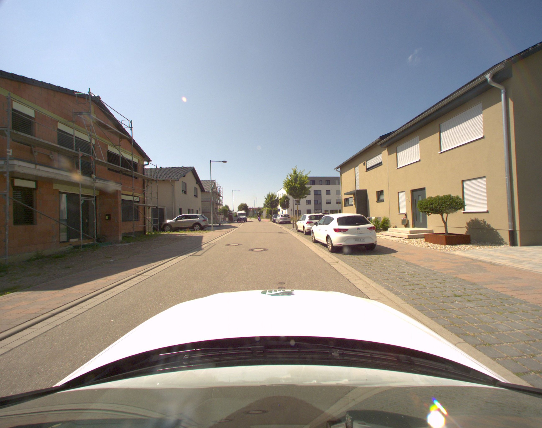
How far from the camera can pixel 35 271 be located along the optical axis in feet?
20.1

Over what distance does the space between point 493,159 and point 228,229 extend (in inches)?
755

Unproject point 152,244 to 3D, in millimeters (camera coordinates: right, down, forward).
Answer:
(-6474, 1670, 10774)

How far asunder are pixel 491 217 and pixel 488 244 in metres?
1.09

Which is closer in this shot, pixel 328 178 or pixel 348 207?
pixel 348 207

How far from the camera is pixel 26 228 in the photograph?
766 cm

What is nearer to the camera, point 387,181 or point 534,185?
point 534,185

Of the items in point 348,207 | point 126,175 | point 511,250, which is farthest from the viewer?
point 348,207

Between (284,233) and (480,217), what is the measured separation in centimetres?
1082

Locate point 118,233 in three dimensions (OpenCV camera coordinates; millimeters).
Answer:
(-8685, 1145, 11252)

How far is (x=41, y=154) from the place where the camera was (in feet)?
27.3

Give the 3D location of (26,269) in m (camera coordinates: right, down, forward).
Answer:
(-7.80, 1.75, 6.36)

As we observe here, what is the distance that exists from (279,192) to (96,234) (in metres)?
61.7

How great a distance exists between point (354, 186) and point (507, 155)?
39.5ft

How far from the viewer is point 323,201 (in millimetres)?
61409

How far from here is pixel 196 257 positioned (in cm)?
732

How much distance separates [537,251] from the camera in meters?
6.01

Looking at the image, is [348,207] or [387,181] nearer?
[387,181]

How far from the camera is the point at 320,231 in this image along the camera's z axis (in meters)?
8.95

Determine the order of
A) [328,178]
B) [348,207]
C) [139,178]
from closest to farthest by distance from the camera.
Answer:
[139,178] → [348,207] → [328,178]

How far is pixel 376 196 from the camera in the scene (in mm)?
15491

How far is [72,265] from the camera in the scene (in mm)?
6568

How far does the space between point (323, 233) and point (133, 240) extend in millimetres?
11142
